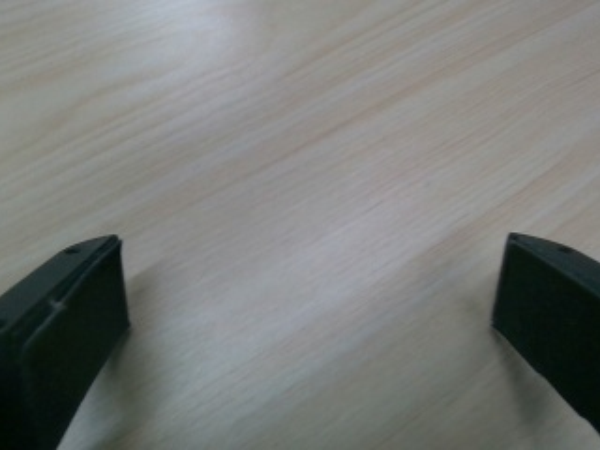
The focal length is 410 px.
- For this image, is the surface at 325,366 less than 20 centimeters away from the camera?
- yes
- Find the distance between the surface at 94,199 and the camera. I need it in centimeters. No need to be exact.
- The depth is 12 centimeters.
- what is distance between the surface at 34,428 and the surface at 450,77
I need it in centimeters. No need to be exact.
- Best guess: 15 centimeters.
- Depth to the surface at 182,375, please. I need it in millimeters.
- About 104 millimeters.
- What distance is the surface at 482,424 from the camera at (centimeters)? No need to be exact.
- 11 centimeters from the camera.
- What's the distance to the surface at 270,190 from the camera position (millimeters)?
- Estimated at 127 millimeters.
